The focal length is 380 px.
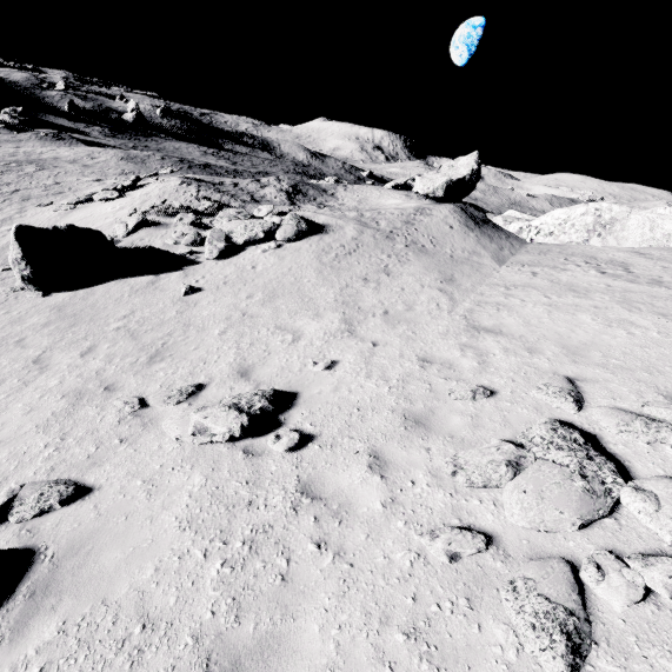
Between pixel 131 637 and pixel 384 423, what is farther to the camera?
pixel 384 423

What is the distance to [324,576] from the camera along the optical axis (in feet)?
13.2

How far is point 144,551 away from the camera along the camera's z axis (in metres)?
4.59

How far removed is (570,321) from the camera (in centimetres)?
908

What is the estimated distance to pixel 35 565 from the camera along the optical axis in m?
4.57

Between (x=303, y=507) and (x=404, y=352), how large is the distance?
4633 mm

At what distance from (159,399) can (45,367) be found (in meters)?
3.84

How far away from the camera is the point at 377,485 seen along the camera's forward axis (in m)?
5.08

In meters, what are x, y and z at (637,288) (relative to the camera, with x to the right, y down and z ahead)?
(8.88, -1.37, 10.89)

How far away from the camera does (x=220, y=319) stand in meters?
11.1

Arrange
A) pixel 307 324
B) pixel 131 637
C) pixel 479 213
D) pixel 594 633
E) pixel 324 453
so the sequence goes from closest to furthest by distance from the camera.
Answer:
pixel 594 633, pixel 131 637, pixel 324 453, pixel 307 324, pixel 479 213

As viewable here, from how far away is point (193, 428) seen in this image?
21.0 feet

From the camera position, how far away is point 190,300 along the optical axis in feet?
40.7

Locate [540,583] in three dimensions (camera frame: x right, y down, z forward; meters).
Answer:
(2.02, 2.43, 3.54)

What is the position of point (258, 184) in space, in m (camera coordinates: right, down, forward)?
(-5.63, -11.04, 28.21)

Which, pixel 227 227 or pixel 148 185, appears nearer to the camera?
pixel 227 227

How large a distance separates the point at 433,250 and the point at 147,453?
13302mm

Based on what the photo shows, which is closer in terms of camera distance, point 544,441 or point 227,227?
point 544,441

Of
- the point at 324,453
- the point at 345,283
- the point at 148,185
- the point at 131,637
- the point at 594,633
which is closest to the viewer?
the point at 594,633

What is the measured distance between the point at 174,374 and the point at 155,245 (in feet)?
31.9

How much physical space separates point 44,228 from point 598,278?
61.2 ft

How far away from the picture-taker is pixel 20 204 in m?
23.5

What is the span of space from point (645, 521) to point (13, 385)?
1163cm
